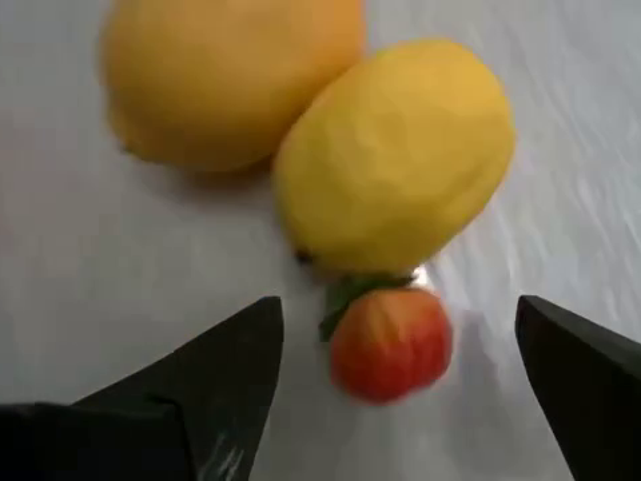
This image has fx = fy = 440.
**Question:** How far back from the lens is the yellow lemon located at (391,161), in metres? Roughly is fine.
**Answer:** about 0.09 metres

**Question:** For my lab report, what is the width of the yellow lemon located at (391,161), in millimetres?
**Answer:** about 60 millimetres

